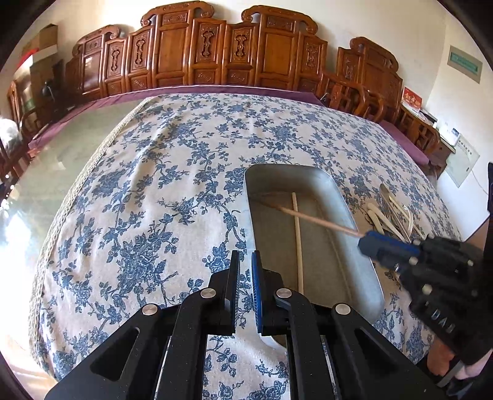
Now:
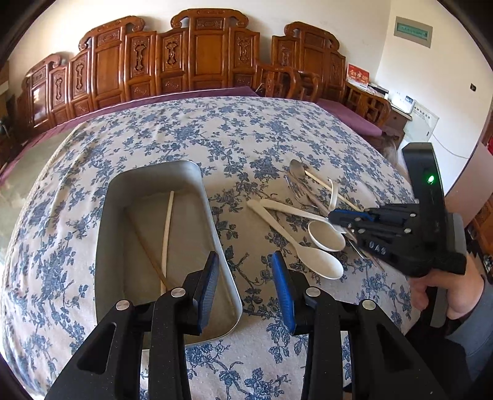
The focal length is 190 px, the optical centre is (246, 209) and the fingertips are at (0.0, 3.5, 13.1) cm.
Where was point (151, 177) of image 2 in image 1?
[279, 176]
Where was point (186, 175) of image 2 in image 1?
[312, 181]
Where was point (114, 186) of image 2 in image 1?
[249, 177]
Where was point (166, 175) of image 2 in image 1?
[292, 177]
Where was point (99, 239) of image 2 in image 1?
[247, 231]
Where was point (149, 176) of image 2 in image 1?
[281, 174]
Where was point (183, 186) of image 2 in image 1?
[302, 191]
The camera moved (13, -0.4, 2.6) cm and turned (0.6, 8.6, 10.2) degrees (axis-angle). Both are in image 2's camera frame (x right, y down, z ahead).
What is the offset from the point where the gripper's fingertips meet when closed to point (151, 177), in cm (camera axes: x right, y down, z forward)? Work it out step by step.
Same point in image 1: (279, 176)
Lens distortion: too large to triangulate
Estimated depth ≈ 23.2 cm
Right of the camera ≈ -12.8 cm
Down from the camera ≈ -4.3 cm
From the fingertips = (right, down, depth) − fingertips = (-12.8, -4.3, 23.2) − (0.0, 3.5, 13.1) = (-12.8, -7.8, 10.1) cm
Between the fingers? no
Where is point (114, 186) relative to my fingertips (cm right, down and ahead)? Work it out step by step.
Same point in image 1: (249, 177)
Lens distortion: too large to triangulate
Estimated depth ≈ 19.8 cm
Right of the camera ≈ -16.8 cm
Down from the camera ≈ -2.9 cm
From the fingertips = (right, down, depth) − fingertips = (-16.8, -2.9, 19.8) − (0.0, 3.5, 13.1) = (-16.8, -6.4, 6.7) cm
Between the fingers? no
